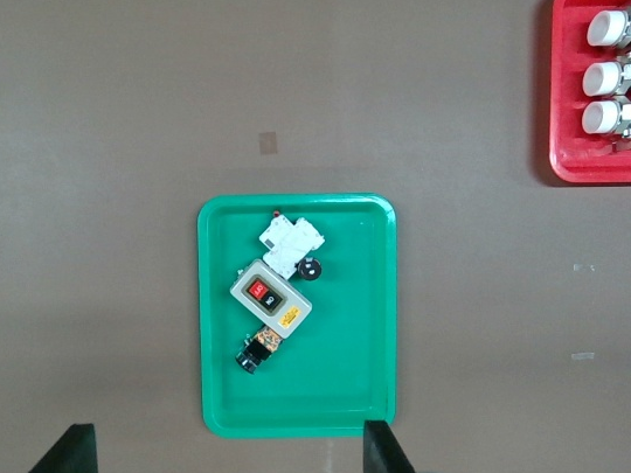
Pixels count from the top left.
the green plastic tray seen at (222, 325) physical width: 265 millimetres.
